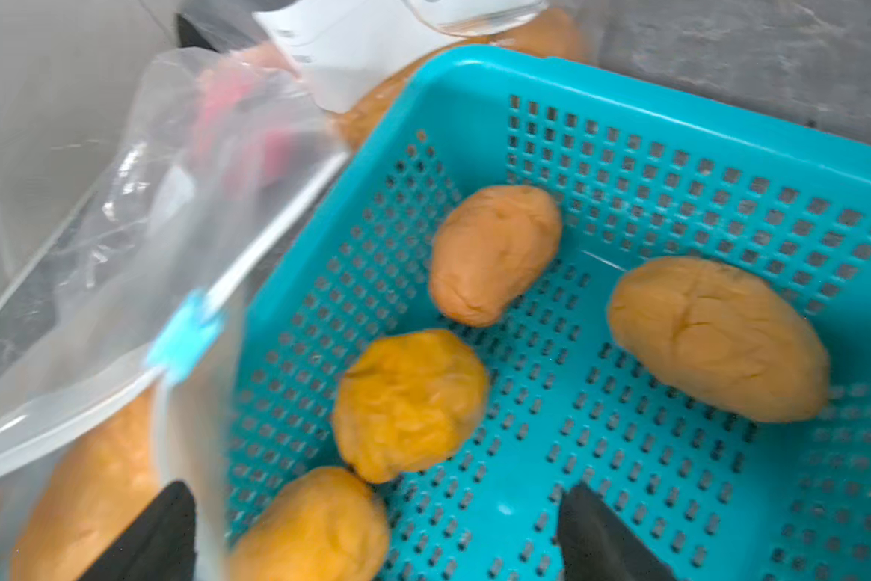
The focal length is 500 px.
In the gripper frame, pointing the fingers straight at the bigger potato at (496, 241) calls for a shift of 59 mm right and 45 mm down.
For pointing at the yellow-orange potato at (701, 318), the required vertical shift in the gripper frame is down.
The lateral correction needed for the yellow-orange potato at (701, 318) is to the right.
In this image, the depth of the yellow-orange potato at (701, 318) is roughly 224 mm.
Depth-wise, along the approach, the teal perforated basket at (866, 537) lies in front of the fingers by 52 mm.
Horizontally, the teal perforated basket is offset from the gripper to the right.
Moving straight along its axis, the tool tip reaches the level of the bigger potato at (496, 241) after 178 mm.
